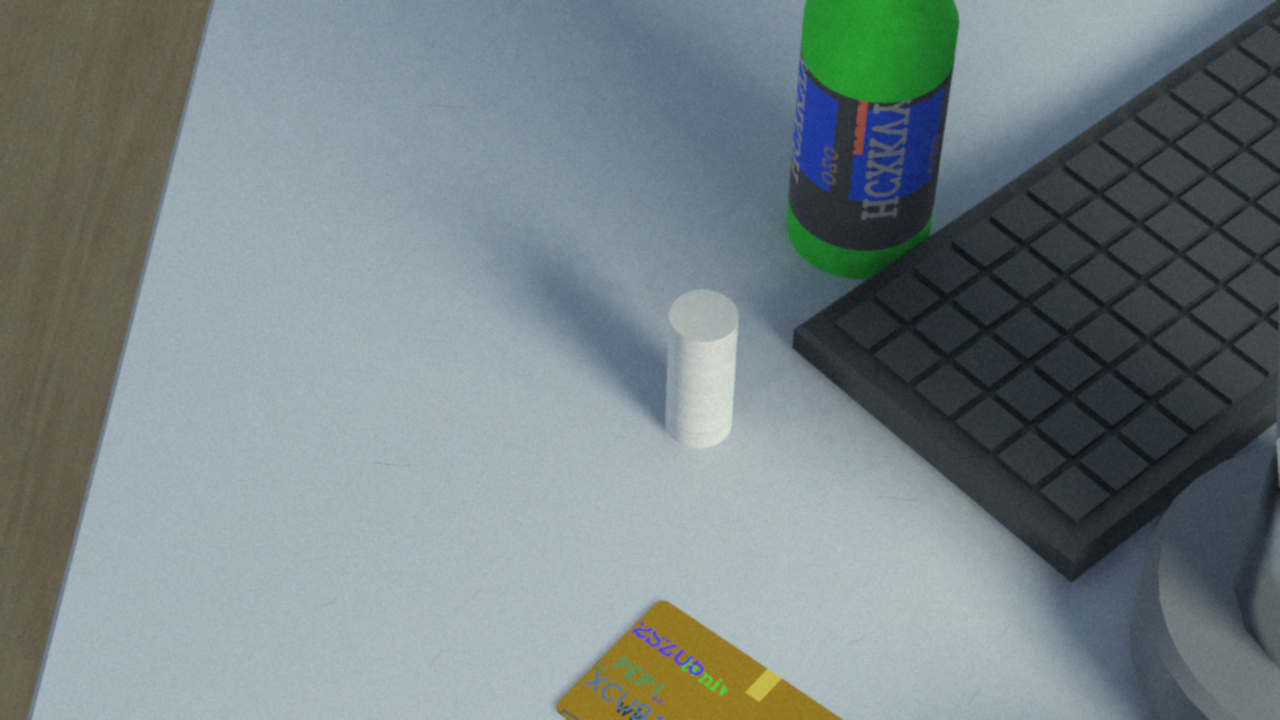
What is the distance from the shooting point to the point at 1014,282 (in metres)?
0.939

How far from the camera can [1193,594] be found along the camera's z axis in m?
0.834

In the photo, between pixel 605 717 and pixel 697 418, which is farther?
pixel 697 418

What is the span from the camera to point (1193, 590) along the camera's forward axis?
83.5 centimetres

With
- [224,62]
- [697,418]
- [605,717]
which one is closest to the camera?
[605,717]

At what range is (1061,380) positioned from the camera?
911 millimetres

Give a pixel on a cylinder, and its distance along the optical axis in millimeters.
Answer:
[701,368], 880 millimeters

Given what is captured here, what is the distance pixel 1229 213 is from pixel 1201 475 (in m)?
0.132

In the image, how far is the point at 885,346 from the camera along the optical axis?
0.920m

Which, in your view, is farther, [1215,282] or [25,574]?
[25,574]

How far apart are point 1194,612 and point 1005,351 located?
0.128 metres

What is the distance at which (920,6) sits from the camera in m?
0.878

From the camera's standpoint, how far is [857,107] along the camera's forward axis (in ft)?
2.947

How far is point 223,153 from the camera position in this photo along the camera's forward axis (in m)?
0.997

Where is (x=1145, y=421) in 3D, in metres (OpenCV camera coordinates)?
(0.166, 0.020, 0.900)

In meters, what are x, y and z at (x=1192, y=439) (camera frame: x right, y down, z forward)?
(0.181, 0.026, 0.900)

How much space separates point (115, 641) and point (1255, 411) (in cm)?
37.8

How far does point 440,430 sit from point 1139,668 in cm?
24.2
